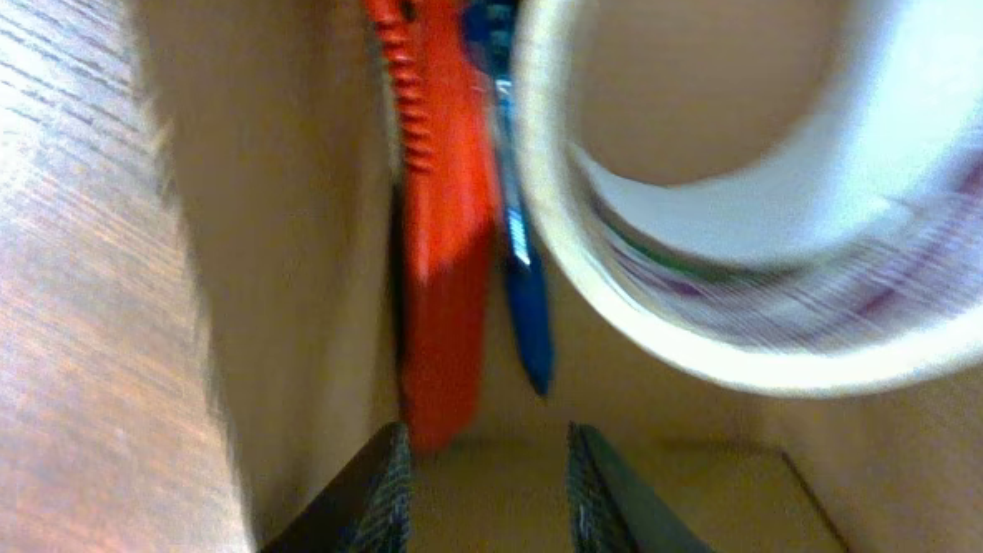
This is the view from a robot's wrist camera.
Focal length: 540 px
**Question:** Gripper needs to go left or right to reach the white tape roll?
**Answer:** right

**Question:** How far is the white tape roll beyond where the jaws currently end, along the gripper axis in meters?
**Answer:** 0.007 m

